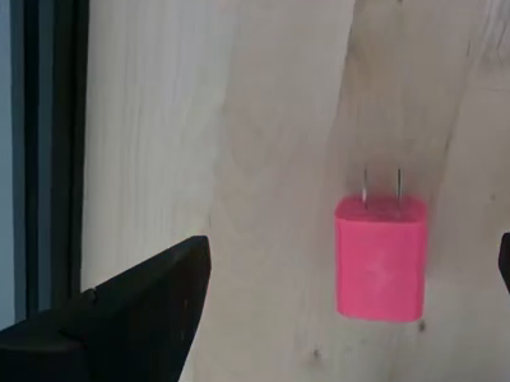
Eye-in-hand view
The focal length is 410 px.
[INFO] the red plug-in charger block at [381, 229] left/right from fingers: 1.3 cm right
[INFO] the red plug-in charger block at [381, 229] axial distance ahead of gripper: 3.1 cm
